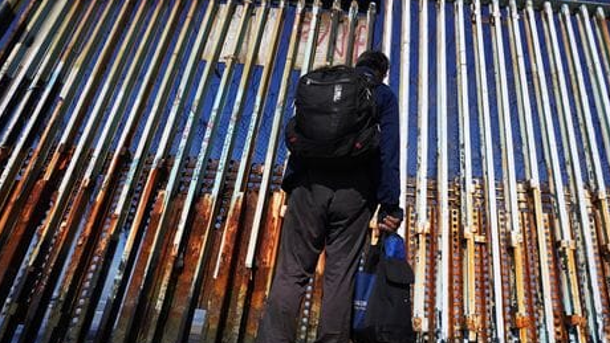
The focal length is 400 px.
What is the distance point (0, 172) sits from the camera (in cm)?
438

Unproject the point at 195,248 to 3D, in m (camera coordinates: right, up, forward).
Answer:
(-1.05, -0.74, 4.00)

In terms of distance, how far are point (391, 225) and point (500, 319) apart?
2.06 metres

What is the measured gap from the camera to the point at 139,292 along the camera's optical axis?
3.77 m

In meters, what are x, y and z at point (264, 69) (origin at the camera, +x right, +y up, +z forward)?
(-0.46, 1.18, 4.65)

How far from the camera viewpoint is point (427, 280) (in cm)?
384

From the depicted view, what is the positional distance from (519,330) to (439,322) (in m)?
0.73

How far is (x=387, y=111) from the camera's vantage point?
227 centimetres

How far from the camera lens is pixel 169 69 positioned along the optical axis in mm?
4719

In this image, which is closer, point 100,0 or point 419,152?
point 419,152

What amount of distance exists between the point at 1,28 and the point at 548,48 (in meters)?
6.50

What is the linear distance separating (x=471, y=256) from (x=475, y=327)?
2.02ft

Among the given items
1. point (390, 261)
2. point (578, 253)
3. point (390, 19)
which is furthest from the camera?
point (390, 19)

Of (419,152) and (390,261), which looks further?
(419,152)

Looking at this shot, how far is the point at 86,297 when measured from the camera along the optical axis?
384cm

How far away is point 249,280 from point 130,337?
43.7 inches

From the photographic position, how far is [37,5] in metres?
5.17

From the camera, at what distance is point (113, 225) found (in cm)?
402

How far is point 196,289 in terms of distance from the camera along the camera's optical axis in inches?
148

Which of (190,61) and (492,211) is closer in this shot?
(492,211)

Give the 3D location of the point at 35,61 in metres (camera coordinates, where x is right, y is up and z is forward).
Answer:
(-3.14, 1.29, 4.84)

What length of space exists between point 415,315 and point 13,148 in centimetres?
445

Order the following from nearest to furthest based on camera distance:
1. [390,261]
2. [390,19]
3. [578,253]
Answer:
[390,261], [578,253], [390,19]
